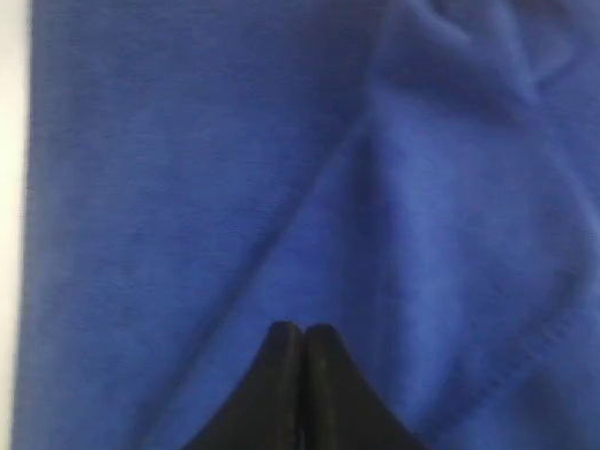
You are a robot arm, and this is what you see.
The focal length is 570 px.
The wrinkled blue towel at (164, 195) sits 0.210 meters from the camera.
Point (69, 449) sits 0.194 meters from the camera.
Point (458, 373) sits 0.209 meters from the camera.
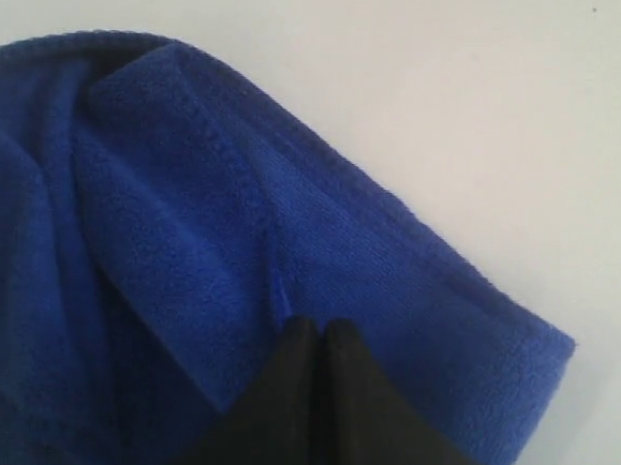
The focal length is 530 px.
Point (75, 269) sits 0.152 meters from the camera.
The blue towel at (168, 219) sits 0.150 meters from the camera.
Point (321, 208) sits 0.148 meters from the camera.
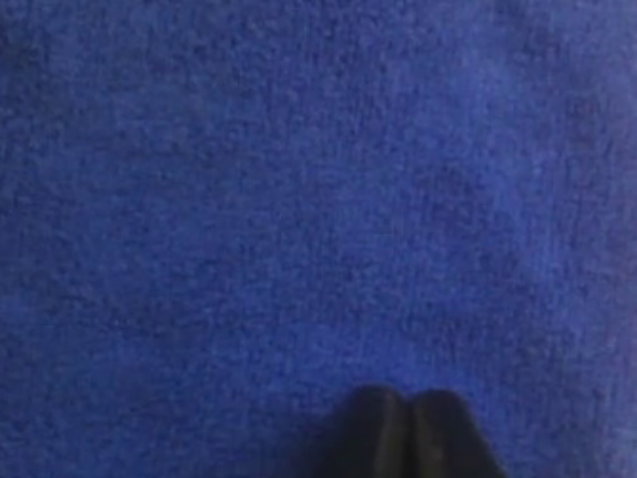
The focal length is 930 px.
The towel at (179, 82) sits 0.119 meters from the camera.
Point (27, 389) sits 0.119 meters from the camera.
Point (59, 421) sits 0.119 meters from the camera.
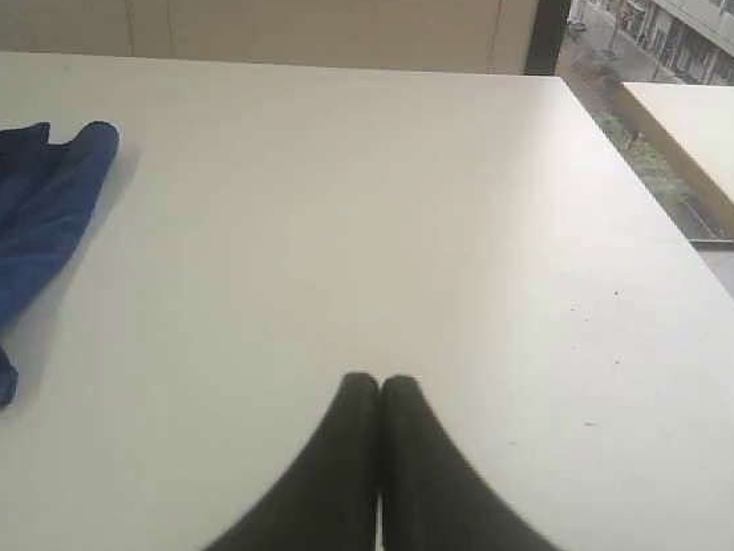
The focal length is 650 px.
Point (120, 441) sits 0.301 meters from the camera.
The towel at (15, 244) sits 0.393 meters from the camera.
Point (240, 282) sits 0.399 meters from the camera.
